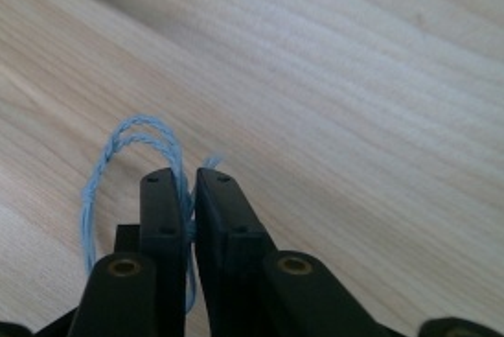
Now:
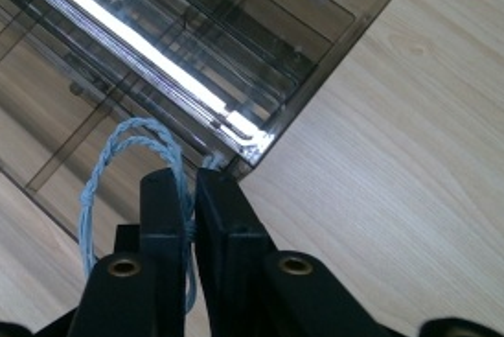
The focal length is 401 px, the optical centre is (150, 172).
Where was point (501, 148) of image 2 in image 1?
out of view
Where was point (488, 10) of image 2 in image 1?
out of view
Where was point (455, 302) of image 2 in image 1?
out of view
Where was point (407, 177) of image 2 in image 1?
out of view
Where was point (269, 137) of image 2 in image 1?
out of view
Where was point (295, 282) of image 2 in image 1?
on the gripper
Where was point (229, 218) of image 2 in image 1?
on the gripper
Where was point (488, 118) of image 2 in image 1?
out of view
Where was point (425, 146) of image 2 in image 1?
out of view
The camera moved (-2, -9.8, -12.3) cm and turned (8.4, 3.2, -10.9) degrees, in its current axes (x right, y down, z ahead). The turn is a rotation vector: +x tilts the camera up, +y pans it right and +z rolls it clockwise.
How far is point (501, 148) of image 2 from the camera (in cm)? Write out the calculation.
Match in image 1: out of view, so can't triangulate
Depth ~ 29.8 cm
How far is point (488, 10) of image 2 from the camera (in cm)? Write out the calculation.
Match in image 1: out of view, so can't triangulate
Depth ~ 32.2 cm
